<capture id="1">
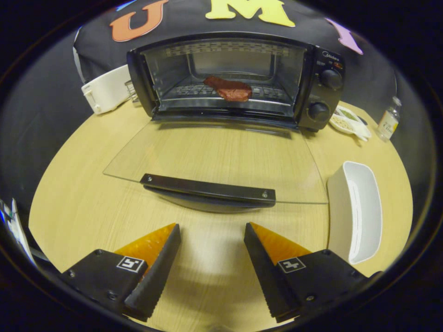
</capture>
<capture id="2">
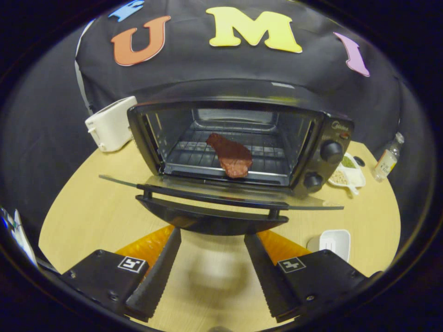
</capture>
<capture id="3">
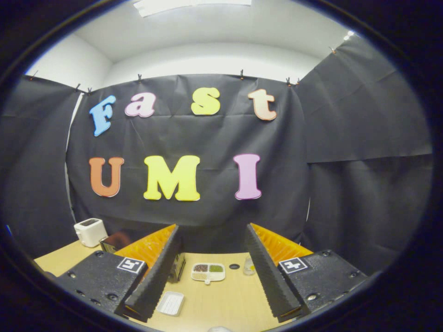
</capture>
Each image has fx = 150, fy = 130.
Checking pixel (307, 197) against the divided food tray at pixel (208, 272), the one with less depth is the divided food tray at pixel (208, 272).
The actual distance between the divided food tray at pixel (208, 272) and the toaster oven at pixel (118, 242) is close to forty-four centimetres.
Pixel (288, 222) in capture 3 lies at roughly eighty-four centimetres from the camera.
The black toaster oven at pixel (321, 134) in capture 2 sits sixteen centimetres from the camera.
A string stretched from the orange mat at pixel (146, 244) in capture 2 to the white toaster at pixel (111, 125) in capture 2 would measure forty-six centimetres.
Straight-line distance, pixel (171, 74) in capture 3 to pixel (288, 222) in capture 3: one hundred fifty-one centimetres.
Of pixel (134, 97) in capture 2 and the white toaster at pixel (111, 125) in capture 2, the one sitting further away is pixel (134, 97) in capture 2.
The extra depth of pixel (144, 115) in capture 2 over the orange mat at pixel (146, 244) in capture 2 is eleven centimetres.
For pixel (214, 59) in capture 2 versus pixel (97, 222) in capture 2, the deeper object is pixel (214, 59) in capture 2.
